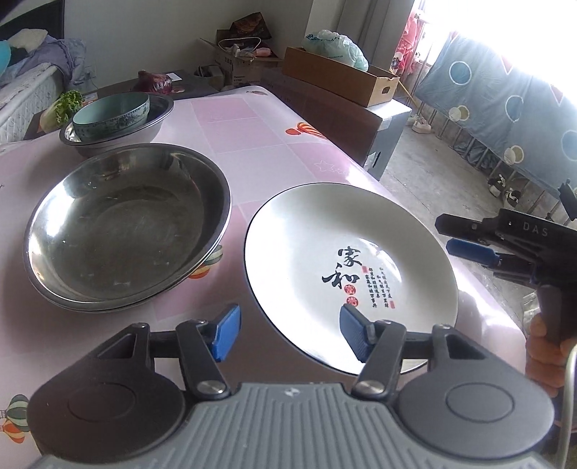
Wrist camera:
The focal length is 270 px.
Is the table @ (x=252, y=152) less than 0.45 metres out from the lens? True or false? True
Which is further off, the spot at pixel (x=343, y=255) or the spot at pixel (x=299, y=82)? The spot at pixel (x=299, y=82)
